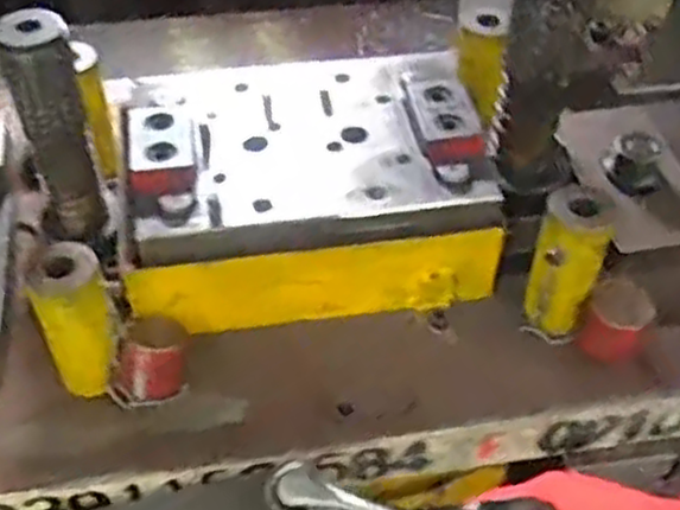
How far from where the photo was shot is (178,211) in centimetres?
53.2

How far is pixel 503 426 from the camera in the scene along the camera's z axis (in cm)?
54.2

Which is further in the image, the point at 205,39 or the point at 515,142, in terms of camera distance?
the point at 205,39

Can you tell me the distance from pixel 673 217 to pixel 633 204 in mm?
29

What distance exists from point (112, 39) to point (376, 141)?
1058mm

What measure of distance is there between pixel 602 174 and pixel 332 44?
863 millimetres

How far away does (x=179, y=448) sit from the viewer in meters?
0.523

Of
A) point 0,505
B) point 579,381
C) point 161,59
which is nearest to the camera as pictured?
point 0,505

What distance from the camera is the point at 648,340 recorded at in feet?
1.890

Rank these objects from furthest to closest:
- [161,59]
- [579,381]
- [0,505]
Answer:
[161,59] > [579,381] > [0,505]

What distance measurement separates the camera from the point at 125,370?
20.71 inches

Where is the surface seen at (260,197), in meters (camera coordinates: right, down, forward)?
(-0.048, -0.034, 0.545)

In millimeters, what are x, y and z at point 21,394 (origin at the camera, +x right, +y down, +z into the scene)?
(-196, 86, 546)

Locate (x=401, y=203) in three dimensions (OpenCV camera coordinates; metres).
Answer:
(0.037, -0.031, 0.544)

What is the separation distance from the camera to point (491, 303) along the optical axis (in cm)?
59.1

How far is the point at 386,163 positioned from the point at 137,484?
0.249 meters

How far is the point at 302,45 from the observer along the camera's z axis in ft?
4.750

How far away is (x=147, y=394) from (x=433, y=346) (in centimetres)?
18.4

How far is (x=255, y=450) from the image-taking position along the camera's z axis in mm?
522

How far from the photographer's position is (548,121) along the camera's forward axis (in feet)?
1.908

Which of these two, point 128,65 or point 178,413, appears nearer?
point 178,413

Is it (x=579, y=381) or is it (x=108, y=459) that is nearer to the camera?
(x=108, y=459)

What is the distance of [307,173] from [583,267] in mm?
179
